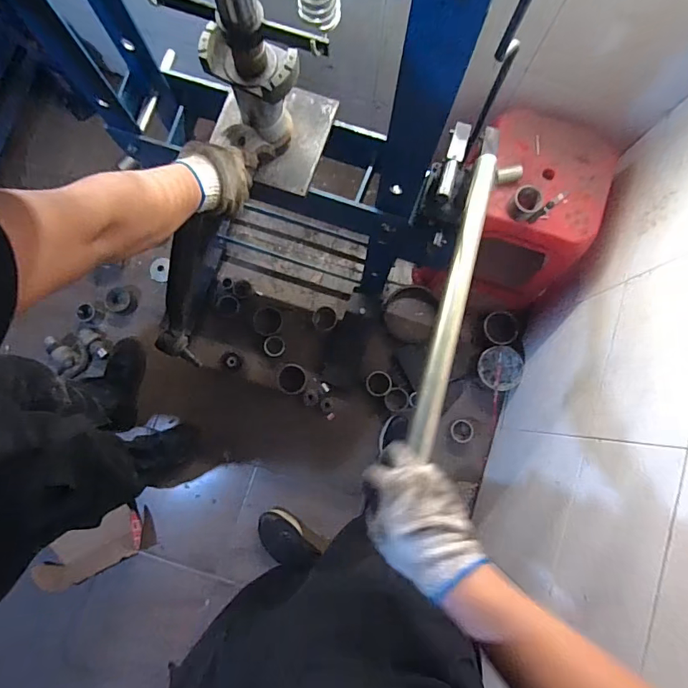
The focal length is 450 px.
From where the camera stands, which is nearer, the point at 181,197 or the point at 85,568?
the point at 181,197

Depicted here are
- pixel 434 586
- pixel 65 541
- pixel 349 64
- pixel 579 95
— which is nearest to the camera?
pixel 434 586

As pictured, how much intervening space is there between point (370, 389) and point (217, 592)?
0.681 meters

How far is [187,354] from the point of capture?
74.6cm

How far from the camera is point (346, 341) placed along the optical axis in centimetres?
128.0

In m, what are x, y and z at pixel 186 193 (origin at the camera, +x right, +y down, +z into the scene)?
(-0.185, -0.176, 0.525)

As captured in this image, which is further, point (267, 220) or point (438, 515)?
point (267, 220)

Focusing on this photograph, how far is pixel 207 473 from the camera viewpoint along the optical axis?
1.267m

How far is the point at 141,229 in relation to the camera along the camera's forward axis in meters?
0.449

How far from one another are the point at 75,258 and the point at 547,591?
87.8 cm

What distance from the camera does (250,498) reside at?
125.7 cm

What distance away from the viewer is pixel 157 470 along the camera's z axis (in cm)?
124.2

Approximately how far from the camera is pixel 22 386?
813mm

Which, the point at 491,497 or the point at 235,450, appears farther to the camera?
the point at 235,450

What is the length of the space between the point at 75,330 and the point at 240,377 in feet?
1.546

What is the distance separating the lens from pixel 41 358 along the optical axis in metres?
1.145

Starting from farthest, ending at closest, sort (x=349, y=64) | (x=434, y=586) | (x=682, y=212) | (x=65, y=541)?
(x=65, y=541)
(x=349, y=64)
(x=682, y=212)
(x=434, y=586)

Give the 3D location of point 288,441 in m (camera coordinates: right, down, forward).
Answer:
(-0.157, 0.278, 1.277)

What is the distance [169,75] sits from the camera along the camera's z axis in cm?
82.7

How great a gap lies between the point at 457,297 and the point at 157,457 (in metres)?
1.013

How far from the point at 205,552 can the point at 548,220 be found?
46.70 inches

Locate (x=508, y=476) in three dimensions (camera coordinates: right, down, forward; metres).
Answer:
(0.386, 0.311, 1.055)

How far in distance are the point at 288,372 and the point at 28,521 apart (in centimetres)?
73.8
